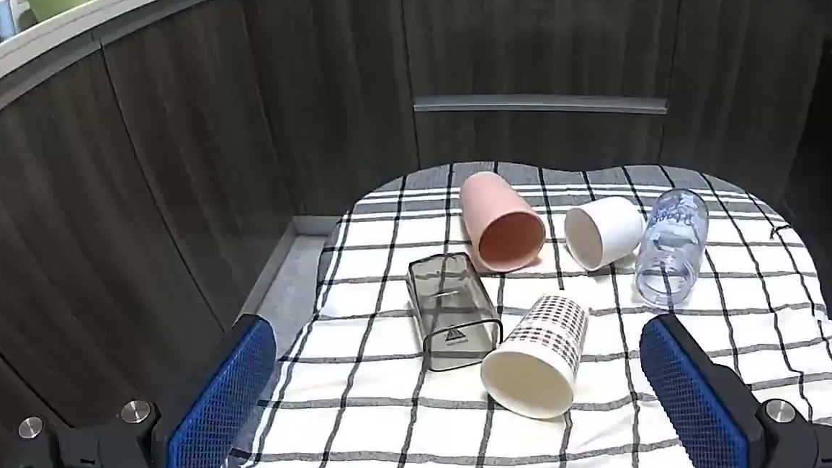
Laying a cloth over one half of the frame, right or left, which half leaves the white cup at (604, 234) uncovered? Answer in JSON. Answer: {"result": "left"}
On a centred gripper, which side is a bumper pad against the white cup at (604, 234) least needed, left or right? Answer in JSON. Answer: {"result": "left"}
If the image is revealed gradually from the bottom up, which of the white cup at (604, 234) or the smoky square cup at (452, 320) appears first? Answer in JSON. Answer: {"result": "the smoky square cup"}
